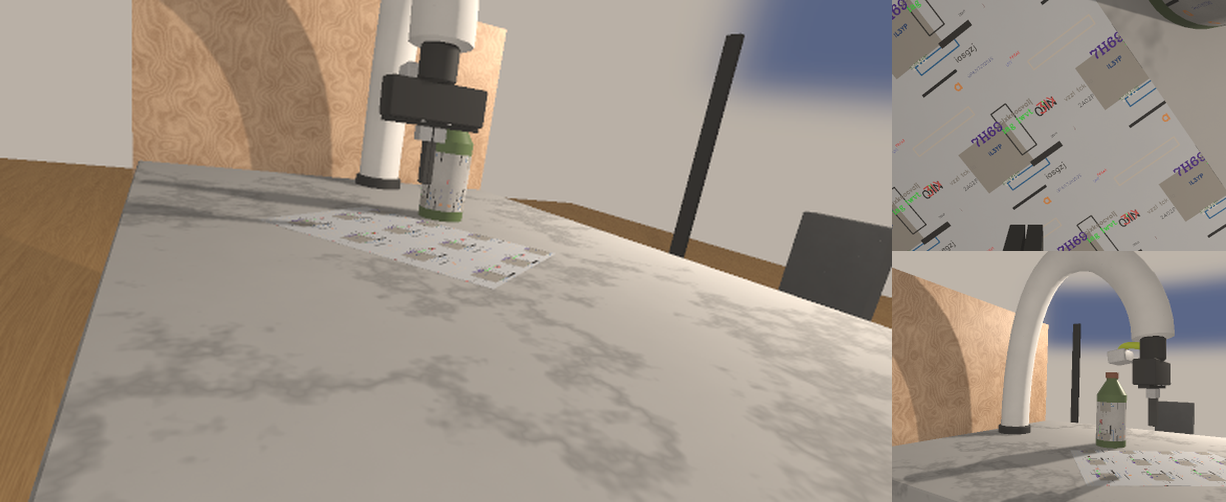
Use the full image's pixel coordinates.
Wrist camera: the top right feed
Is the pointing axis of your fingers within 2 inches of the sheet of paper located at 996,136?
yes

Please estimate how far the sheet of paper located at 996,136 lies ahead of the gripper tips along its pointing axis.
That'd be 2.5 inches.

